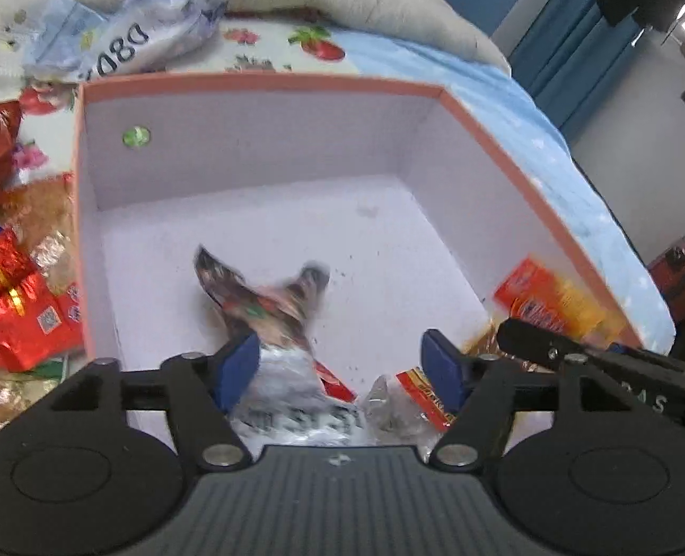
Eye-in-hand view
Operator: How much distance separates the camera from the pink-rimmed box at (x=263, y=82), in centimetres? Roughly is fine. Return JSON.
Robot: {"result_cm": 25}
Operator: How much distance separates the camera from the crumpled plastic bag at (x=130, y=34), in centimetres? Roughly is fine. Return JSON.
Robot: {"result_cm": 32}
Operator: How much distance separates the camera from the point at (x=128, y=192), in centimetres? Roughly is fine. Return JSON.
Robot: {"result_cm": 27}
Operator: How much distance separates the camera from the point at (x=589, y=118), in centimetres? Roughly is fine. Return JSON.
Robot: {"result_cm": 180}
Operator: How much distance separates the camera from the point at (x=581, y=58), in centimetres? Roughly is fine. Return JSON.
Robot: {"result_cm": 159}
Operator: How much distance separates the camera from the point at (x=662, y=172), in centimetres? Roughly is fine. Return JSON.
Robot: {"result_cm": 150}
